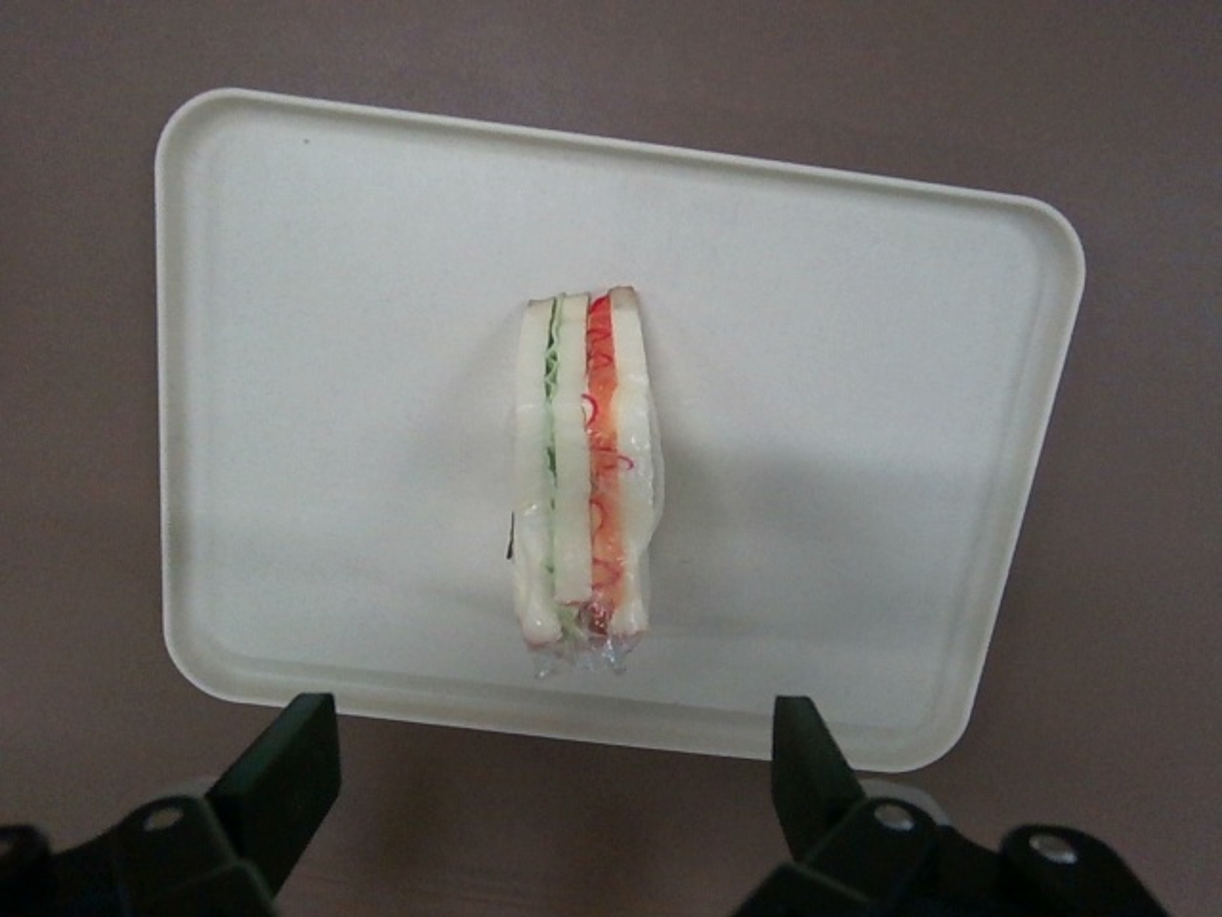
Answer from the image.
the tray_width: 26.9 centimeters
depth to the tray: 31.6 centimeters
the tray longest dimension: 38.3 centimeters
